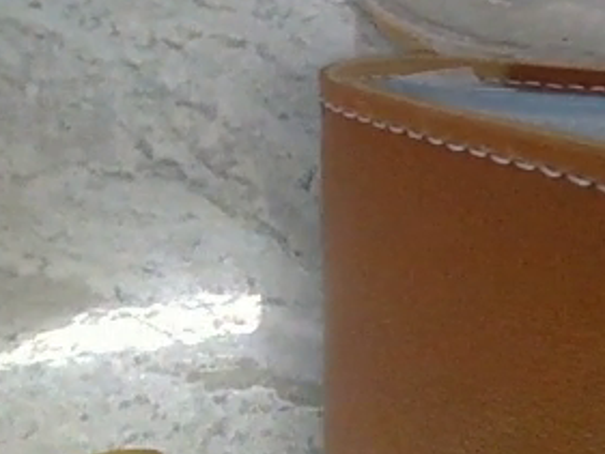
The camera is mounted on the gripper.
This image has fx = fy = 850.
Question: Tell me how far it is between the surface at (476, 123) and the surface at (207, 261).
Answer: 0.057 m

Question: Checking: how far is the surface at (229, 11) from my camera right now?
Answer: 0.113 m

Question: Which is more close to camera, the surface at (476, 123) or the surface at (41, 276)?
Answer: the surface at (476, 123)

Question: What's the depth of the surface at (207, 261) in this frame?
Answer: 0.125 m

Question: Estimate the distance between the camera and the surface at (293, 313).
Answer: 0.132 m

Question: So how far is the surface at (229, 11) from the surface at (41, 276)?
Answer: 0.043 m

